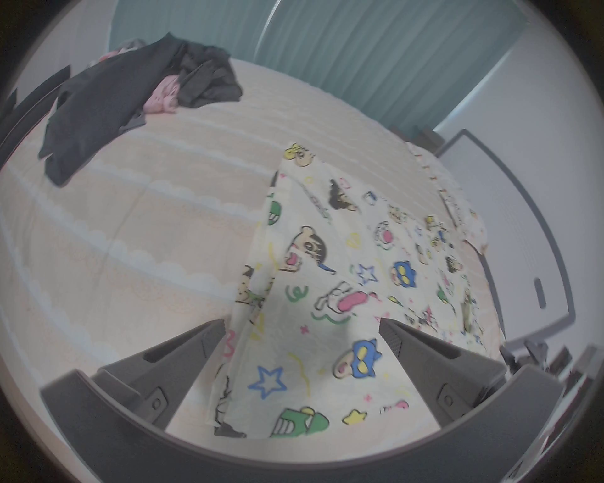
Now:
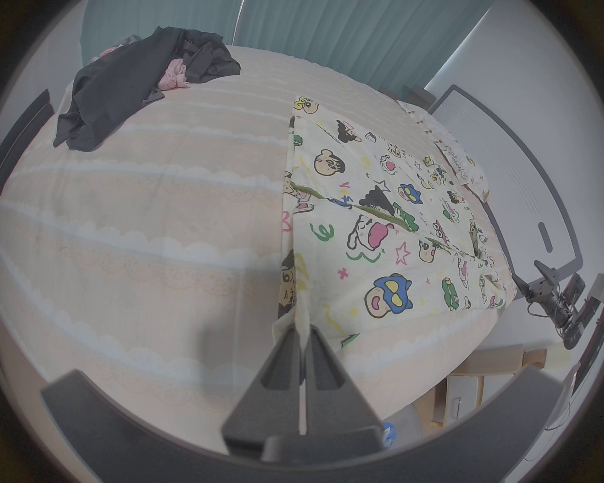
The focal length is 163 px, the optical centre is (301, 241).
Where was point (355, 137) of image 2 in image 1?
[348, 204]
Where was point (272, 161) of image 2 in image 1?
[232, 247]
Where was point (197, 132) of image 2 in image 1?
[156, 190]
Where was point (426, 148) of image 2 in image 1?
[429, 200]
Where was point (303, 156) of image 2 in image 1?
[274, 243]
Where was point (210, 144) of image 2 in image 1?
[164, 213]
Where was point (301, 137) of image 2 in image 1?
[280, 206]
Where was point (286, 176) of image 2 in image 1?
[244, 275]
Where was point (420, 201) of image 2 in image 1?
[413, 283]
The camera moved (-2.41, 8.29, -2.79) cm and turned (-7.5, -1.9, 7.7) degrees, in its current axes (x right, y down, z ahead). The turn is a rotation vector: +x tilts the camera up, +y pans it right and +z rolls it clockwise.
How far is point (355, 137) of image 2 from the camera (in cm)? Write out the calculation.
In image 1: (348, 204)
Lens distortion: too large to triangulate
Depth: about 22.6 cm
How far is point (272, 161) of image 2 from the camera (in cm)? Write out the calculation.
In image 1: (232, 247)
Lens distortion: too large to triangulate
Depth: about 16.6 cm
